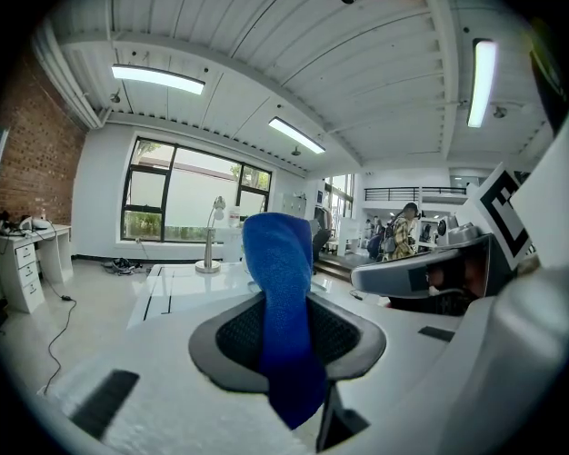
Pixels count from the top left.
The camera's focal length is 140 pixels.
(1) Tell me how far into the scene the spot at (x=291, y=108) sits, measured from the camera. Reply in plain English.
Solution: Looking through the camera, the spot at (x=291, y=108) is about 1.74 m away.
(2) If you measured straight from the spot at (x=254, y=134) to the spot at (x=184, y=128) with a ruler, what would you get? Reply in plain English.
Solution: The distance separating the spot at (x=254, y=134) and the spot at (x=184, y=128) is roughly 1.51 m.
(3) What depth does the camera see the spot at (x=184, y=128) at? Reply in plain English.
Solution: The z-distance from the camera to the spot at (x=184, y=128) is 2.08 m.
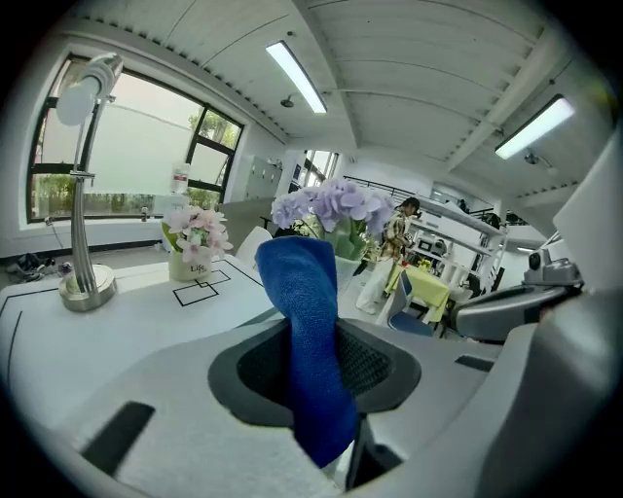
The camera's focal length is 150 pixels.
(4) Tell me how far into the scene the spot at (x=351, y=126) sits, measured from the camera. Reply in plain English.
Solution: Looking through the camera, the spot at (x=351, y=126) is about 2.08 m away.
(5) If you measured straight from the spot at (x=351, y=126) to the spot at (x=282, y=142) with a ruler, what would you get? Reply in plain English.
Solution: The distance separating the spot at (x=351, y=126) and the spot at (x=282, y=142) is roughly 2.08 m.
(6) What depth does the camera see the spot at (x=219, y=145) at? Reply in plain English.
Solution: The z-distance from the camera to the spot at (x=219, y=145) is 2.34 m.
